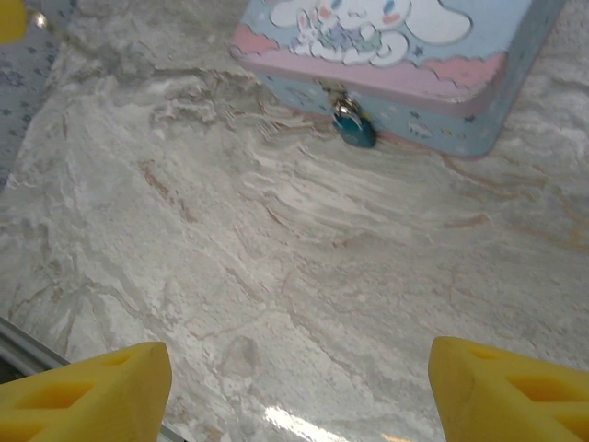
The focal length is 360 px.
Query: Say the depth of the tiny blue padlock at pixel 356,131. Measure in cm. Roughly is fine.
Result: ~24 cm.
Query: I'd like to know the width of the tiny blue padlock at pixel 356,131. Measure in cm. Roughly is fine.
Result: ~2 cm.
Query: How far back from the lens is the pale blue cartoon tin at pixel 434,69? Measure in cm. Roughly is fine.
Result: ~17 cm.
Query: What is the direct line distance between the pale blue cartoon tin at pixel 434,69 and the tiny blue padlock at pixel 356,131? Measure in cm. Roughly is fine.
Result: ~8 cm.
